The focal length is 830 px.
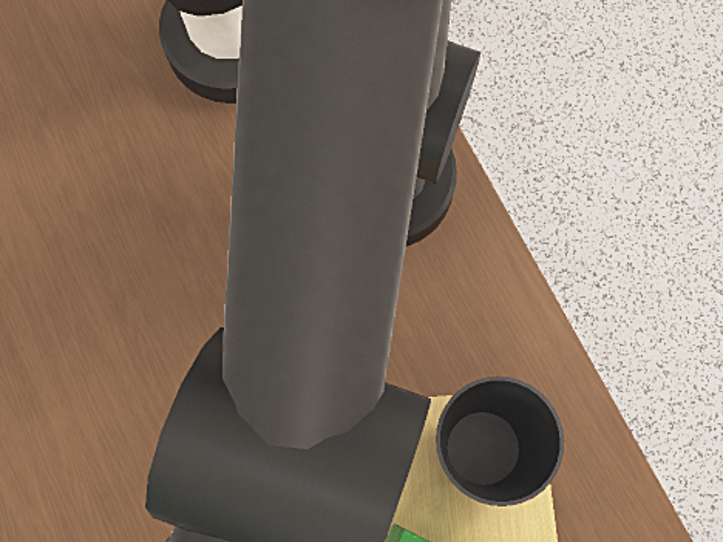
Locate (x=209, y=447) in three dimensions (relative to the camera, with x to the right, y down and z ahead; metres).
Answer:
(-0.061, 0.070, 0.333)

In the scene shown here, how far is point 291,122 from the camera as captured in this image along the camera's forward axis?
0.286m

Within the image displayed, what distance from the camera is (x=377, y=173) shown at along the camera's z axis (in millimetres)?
295

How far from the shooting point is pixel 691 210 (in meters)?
1.545

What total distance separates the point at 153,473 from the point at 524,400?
1.128 ft

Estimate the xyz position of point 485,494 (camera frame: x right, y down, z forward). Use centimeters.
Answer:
(9.1, 16.3, 59.9)

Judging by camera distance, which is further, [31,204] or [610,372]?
[610,372]

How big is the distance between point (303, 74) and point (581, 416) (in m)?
0.482

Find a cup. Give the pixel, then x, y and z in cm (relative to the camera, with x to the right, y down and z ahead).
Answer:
(499, 440), at (11.2, 13.8, 66.8)

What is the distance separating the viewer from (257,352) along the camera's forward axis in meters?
0.323

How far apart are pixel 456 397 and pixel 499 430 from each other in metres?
0.100

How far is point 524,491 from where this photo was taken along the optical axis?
586mm

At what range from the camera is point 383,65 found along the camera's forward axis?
28.0cm

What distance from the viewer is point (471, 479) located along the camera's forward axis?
2.164 ft

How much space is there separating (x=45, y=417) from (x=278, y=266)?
45.3 centimetres

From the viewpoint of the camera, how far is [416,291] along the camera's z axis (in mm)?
706
